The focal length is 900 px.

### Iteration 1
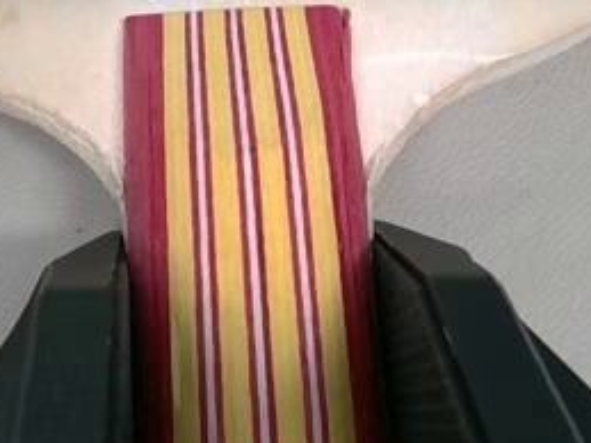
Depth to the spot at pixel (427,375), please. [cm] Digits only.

7.3

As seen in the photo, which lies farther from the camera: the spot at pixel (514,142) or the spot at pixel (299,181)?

spot at pixel (514,142)

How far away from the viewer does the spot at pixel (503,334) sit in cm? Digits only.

7.2


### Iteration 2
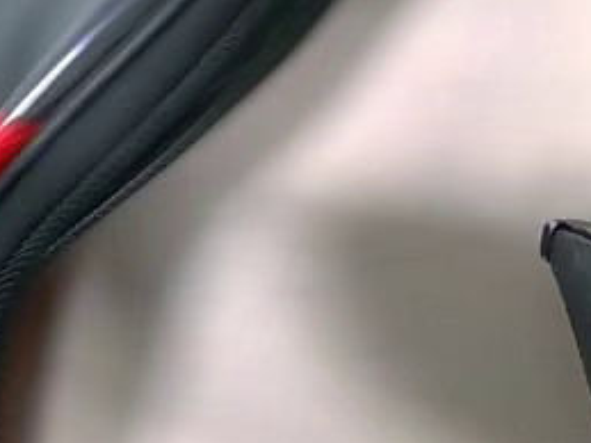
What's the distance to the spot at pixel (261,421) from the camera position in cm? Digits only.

12.7

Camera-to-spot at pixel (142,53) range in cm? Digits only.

12.0

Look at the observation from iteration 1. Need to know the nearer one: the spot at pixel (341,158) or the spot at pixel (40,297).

spot at pixel (40,297)


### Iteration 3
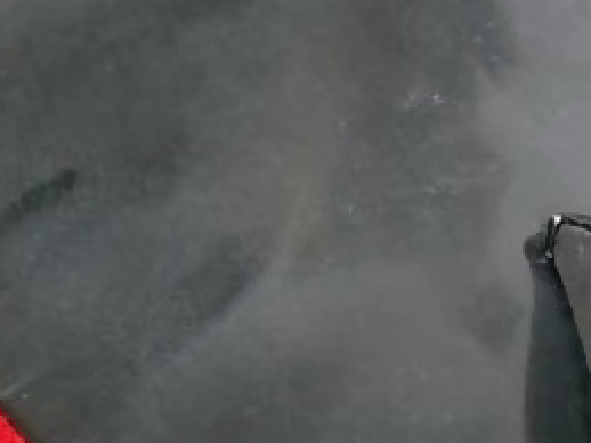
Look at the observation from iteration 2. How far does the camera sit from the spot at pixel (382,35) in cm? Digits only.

13.0


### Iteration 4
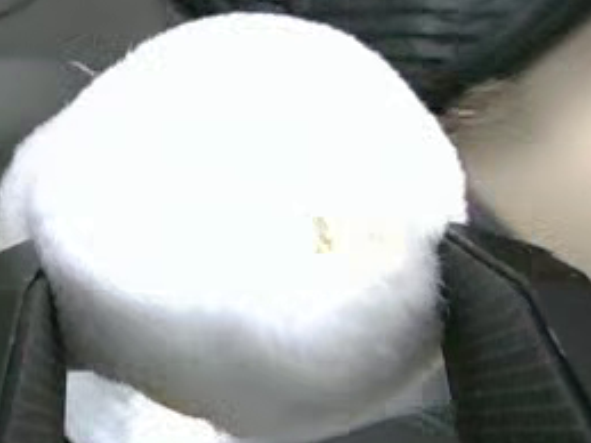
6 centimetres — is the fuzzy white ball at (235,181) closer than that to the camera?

no

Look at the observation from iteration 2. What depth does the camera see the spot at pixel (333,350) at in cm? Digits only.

12.5

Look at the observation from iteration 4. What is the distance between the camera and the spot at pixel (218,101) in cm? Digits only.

9.3

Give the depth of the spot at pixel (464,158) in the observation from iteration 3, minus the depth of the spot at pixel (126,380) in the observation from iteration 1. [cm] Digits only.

4.2

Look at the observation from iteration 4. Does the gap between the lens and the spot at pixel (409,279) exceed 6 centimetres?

yes

